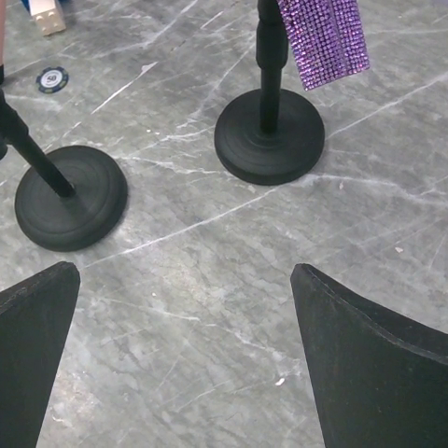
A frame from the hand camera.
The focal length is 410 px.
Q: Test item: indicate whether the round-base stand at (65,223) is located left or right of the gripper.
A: left
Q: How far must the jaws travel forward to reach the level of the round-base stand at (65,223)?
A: about 16.6cm
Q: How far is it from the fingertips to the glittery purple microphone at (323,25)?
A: about 14.8cm
